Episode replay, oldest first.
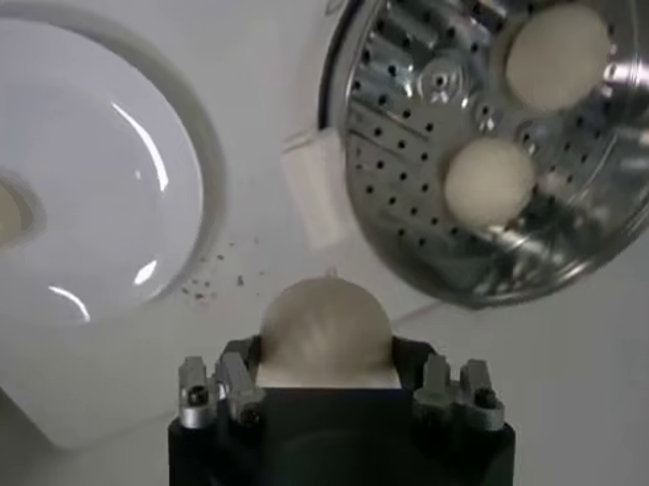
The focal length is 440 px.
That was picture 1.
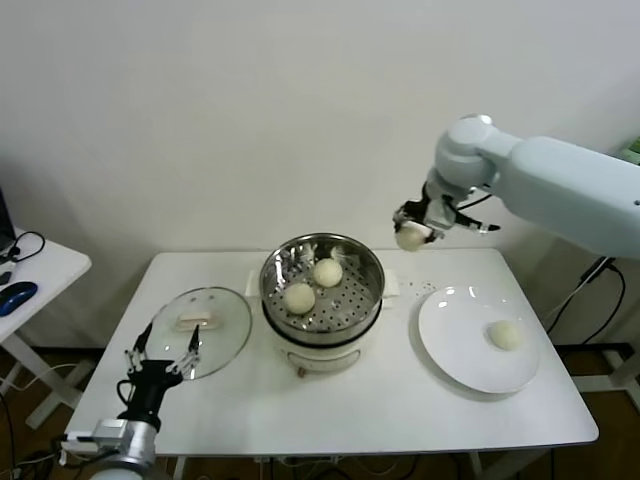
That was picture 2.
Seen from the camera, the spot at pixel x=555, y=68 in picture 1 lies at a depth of 334 mm.
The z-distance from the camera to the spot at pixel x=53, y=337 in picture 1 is 507 mm.
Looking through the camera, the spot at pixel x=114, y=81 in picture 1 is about 412 mm away.
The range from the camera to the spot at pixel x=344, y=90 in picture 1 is 335 mm.
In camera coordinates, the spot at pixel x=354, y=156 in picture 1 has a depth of 368 mm.
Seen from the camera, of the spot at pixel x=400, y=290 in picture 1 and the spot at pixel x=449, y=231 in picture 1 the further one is the spot at pixel x=400, y=290 in picture 1.
